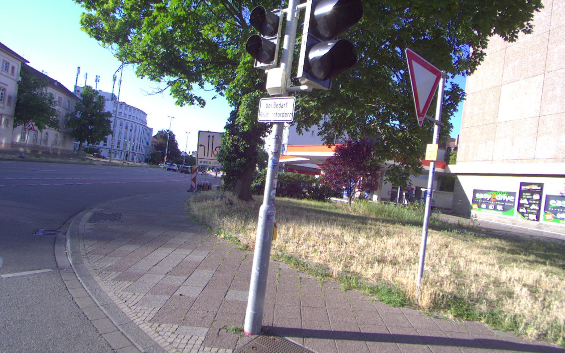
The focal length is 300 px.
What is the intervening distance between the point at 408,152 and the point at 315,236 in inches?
128

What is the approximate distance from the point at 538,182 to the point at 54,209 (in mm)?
25197

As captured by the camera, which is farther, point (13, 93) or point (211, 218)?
point (13, 93)

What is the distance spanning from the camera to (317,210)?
12.7m

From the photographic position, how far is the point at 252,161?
38.4 ft

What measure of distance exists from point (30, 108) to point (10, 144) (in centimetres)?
565

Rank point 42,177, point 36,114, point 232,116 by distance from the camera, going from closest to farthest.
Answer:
point 232,116 < point 42,177 < point 36,114

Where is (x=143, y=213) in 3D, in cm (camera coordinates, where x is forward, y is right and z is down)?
(849, -384, 97)

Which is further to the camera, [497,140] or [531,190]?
[497,140]

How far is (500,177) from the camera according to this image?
71.9ft

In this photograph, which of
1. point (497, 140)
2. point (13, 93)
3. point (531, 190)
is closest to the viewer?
point (531, 190)

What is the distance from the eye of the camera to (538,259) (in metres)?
7.19

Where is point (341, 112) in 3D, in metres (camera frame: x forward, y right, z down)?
(5.59, 1.09, -1.13)

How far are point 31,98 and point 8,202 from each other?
4655cm

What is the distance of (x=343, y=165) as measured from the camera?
626 inches

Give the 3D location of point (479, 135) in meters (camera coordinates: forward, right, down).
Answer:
(24.04, 15.70, -3.12)

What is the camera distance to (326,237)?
23.2ft

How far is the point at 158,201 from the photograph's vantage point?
1126 centimetres

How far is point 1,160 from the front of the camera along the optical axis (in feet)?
68.1

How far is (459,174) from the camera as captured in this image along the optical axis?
25.5 meters

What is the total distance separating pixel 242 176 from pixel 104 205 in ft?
15.2

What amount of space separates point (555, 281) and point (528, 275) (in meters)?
0.51

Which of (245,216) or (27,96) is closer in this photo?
(245,216)
